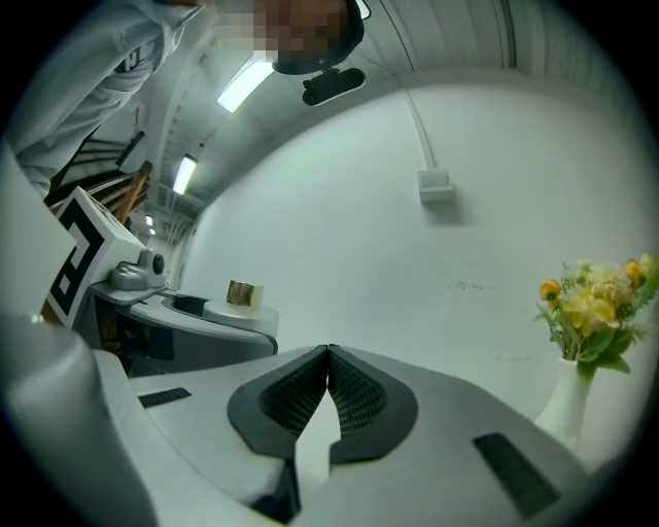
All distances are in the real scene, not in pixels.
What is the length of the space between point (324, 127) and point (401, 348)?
108.4 cm

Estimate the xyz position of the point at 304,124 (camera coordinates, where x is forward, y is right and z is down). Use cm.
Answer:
(89.0, -19.4, -102.7)

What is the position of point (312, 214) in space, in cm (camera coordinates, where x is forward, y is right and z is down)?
(55.4, -6.8, -18.7)

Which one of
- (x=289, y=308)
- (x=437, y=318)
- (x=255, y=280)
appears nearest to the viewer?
(x=437, y=318)

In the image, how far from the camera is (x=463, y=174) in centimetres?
30.8

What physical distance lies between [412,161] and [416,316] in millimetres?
451

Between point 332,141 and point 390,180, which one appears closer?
point 390,180

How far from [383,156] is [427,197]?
0.780 feet

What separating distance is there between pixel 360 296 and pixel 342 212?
0.27 m

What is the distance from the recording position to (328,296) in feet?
1.41

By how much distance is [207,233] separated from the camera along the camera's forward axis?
4.378 ft

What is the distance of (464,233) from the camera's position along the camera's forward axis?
0.29 metres

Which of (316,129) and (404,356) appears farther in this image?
(316,129)

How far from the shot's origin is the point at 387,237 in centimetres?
38.6

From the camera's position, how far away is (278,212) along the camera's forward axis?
67.8 cm

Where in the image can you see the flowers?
[598, 305]

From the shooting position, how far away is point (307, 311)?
1.487 ft

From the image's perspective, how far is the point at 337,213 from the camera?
49.5 centimetres
